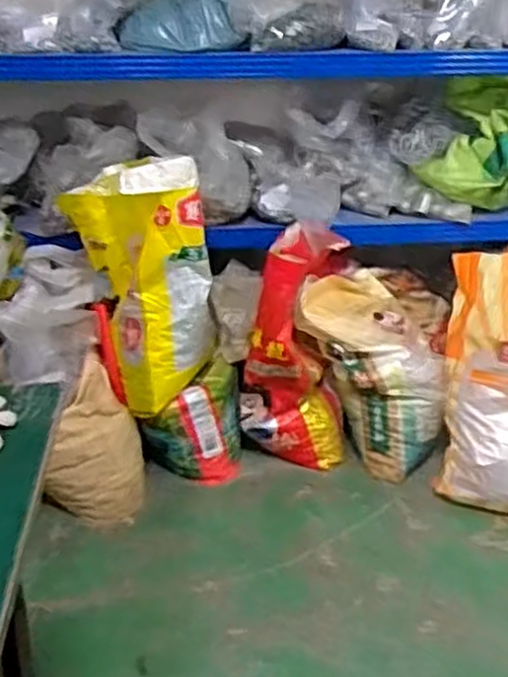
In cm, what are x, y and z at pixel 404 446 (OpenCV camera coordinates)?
(39.0, 27.2, 194.4)

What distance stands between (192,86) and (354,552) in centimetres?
115.7

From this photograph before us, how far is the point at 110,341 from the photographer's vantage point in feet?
5.907

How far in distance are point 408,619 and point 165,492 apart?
0.630 m

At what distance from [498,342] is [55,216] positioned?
3.656 feet

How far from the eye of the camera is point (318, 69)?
1.790m

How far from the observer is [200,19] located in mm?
1684

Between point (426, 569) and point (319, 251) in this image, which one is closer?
point (426, 569)

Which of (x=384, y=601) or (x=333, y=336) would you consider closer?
(x=384, y=601)

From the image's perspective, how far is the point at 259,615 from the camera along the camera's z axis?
162.1 centimetres

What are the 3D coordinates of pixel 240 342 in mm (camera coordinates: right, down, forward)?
(-36, 7, 1946)

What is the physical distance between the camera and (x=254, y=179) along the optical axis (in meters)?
1.951

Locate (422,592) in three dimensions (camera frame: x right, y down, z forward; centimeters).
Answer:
(36.3, 53.8, 165.4)

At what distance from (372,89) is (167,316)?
944mm

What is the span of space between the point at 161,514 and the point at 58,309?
546 mm

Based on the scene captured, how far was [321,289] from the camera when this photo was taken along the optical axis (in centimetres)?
204.7

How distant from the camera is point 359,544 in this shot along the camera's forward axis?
177.9 cm

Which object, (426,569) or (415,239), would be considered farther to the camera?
(415,239)

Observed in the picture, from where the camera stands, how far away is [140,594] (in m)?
1.641

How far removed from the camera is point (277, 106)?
1829 mm

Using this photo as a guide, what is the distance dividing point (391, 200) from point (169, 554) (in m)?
1.066
